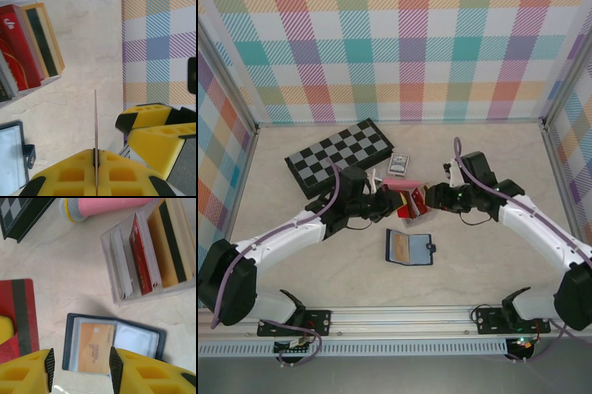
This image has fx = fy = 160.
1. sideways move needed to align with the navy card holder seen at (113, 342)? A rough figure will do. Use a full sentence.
Laterally, the navy card holder seen at (113, 342) lies away from the gripper tips by 2 inches to the right.
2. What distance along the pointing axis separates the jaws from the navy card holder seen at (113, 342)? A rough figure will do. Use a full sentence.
Only counting the approach direction, the navy card holder seen at (113, 342) is forward of the fingertip plane by 5 inches.
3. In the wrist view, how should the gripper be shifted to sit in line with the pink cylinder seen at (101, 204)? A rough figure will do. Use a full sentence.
Depth aside, aligning with the pink cylinder seen at (101, 204) needs a move of 1 inch to the right and 4 inches up.
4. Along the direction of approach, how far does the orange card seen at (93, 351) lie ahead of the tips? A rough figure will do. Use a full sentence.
Projected onto the approach axis, the distance from the fingertips to the orange card seen at (93, 351) comes to 5 inches.
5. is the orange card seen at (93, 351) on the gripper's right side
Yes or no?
Yes
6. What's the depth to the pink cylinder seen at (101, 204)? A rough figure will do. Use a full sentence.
The range from the camera to the pink cylinder seen at (101, 204) is 10 inches.
